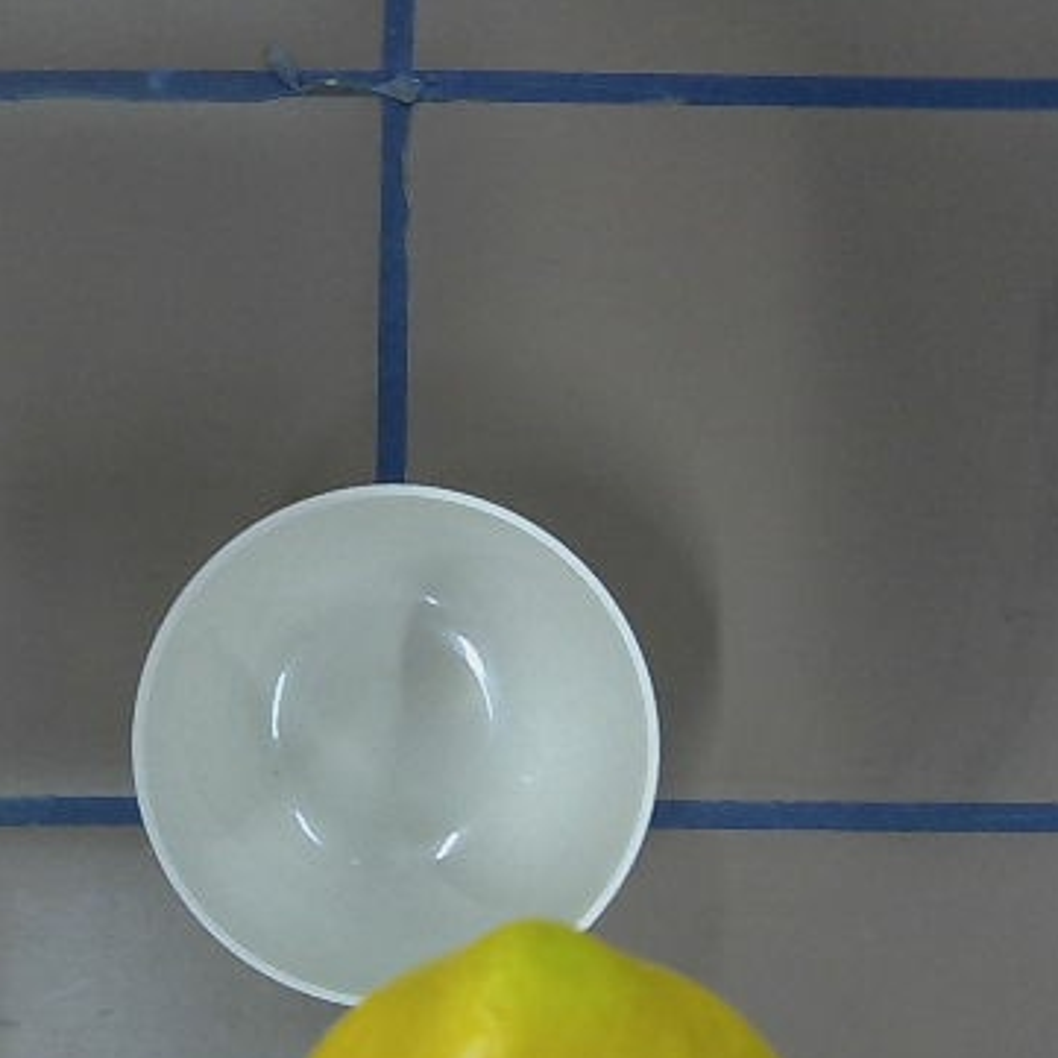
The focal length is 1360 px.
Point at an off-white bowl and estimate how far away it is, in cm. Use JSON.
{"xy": [397, 728], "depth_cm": 45.9}
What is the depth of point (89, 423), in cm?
45.2
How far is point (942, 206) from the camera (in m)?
0.445
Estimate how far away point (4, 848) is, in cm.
46.1
